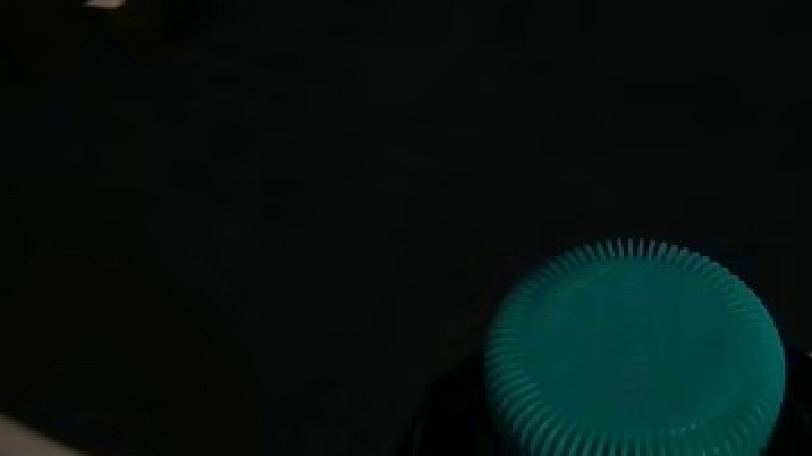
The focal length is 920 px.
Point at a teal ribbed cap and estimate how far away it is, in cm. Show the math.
Position in the image: (633, 357)
Edges: (488, 397), (781, 397)
Size in pixels = 781 − 488 = 293 px
Real size ≈ 2.7 cm
Depth = focal length × real size ÷ size in pixels = 920 × 2.7 ÷ 293 = 8.5 cm
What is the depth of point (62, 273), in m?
0.547
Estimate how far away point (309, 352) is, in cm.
59.8
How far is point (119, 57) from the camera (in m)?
0.504
